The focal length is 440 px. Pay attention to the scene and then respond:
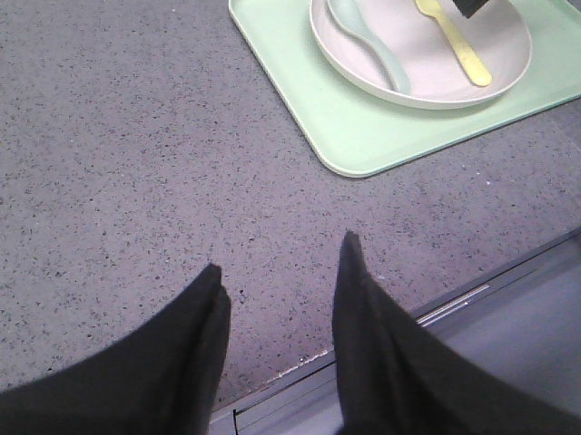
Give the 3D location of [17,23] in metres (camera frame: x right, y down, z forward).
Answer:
(-0.273, -0.174, 0.447)

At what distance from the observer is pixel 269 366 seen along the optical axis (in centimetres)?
29.4

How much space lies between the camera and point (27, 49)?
1.405 ft

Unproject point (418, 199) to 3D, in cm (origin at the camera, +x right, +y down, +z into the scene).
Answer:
(10.7, 0.2, 37.4)

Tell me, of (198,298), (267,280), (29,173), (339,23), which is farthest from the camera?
(339,23)

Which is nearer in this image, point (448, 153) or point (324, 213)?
point (324, 213)

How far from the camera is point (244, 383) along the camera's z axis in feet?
0.941

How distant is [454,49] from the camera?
469 mm

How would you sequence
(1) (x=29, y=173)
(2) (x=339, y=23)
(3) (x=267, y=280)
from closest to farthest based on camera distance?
(3) (x=267, y=280) → (1) (x=29, y=173) → (2) (x=339, y=23)

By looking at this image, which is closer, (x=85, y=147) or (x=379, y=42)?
(x=85, y=147)

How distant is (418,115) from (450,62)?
0.090 m

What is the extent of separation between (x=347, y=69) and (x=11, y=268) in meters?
0.315

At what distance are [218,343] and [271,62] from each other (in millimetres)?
376

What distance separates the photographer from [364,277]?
110 mm

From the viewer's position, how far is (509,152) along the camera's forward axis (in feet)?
1.345

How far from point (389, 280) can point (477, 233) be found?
0.088 metres

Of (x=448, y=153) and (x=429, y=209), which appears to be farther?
(x=448, y=153)

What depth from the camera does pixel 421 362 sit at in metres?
0.075

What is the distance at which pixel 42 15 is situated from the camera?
456mm

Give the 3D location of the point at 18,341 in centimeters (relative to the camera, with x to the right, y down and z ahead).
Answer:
(-17.6, 9.3, 28.9)

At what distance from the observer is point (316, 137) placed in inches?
15.59

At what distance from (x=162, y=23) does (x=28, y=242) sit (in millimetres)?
261

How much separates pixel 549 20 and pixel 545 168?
222mm
